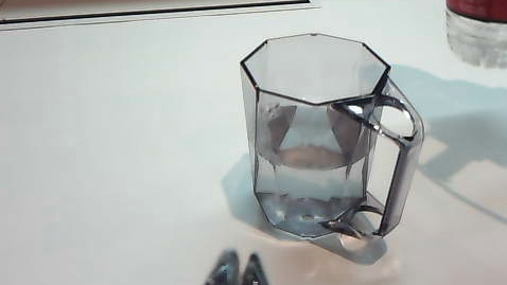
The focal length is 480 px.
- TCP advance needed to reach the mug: 0.143 m
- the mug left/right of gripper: right
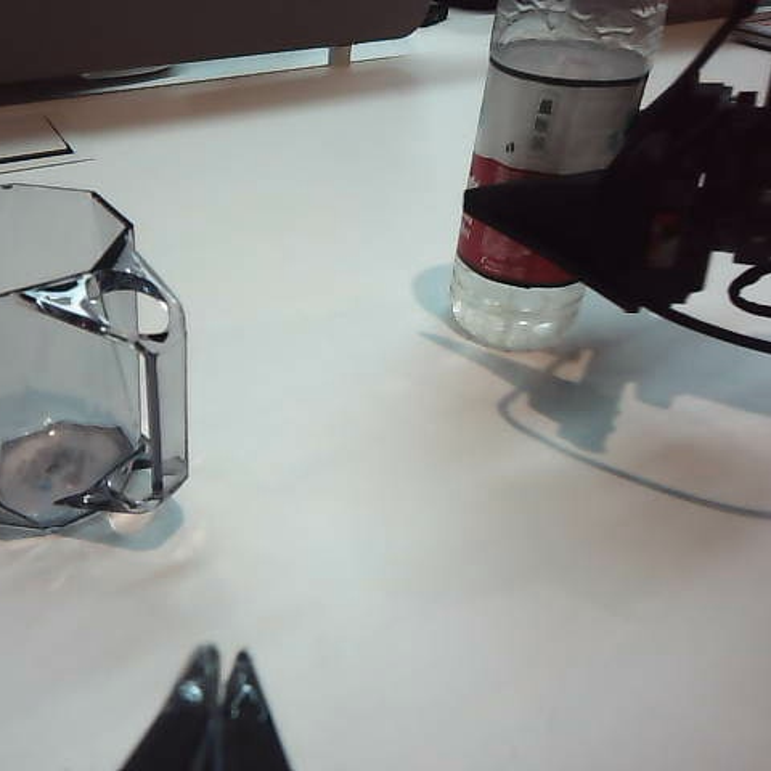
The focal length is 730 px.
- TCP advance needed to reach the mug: 0.134 m
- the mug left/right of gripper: left
